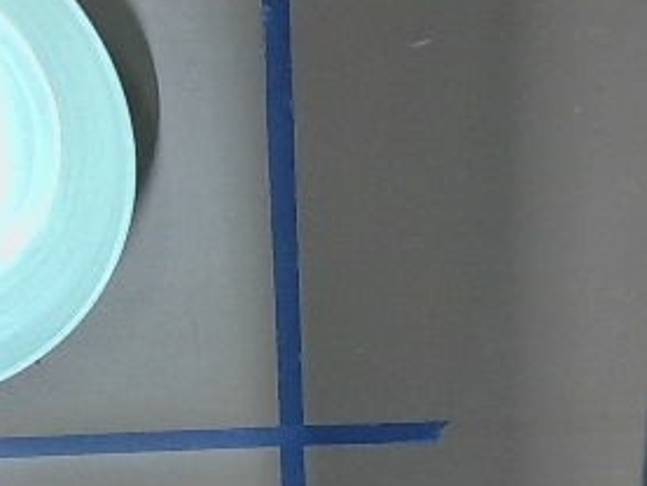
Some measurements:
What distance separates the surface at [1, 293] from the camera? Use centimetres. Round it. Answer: 41 cm.
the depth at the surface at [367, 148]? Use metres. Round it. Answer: 0.40 m.
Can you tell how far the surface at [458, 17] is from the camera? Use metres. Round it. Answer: 0.38 m.
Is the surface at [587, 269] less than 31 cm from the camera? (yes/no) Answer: No.
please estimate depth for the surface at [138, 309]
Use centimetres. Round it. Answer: 42 cm.
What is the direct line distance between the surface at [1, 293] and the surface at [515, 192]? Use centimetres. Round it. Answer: 20 cm.
